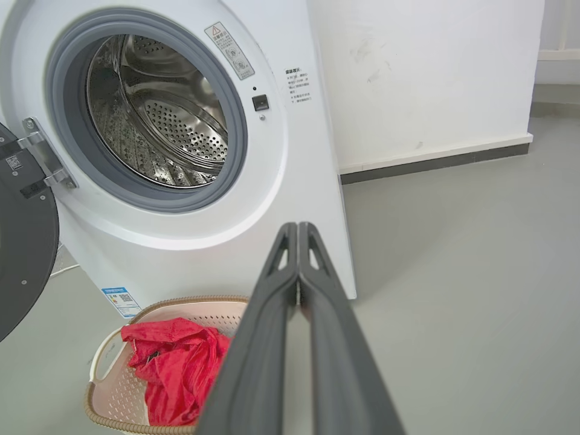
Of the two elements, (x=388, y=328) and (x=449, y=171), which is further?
(x=449, y=171)

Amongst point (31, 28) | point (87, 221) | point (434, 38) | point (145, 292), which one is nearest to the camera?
point (31, 28)

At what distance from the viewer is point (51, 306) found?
0.984 m

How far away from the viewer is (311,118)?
0.449 meters

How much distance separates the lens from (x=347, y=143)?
1078 millimetres

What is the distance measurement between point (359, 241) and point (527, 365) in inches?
18.48

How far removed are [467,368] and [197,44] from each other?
2.288 feet

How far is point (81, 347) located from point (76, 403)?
17.8 cm

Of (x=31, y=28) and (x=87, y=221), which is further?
(x=87, y=221)

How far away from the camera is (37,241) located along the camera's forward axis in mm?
533

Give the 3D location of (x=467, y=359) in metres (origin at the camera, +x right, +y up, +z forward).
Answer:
(0.326, -0.261, 0.540)

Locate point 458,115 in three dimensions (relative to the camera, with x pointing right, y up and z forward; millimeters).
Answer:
(565, 344, 989)

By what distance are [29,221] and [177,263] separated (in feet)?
0.881

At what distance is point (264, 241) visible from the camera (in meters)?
0.596

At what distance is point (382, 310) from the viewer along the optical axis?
0.671 m

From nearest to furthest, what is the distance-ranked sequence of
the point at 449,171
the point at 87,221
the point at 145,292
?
the point at 87,221 → the point at 145,292 → the point at 449,171

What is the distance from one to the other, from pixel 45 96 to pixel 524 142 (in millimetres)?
1341

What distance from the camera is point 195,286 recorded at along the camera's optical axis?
2.277 ft

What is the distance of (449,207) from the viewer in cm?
90.6

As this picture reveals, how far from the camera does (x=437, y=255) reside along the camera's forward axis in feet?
2.501

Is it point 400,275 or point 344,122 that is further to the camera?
point 344,122

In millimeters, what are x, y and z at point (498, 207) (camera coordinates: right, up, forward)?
(603, 30, 850)

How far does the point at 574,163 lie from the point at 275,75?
1069 mm
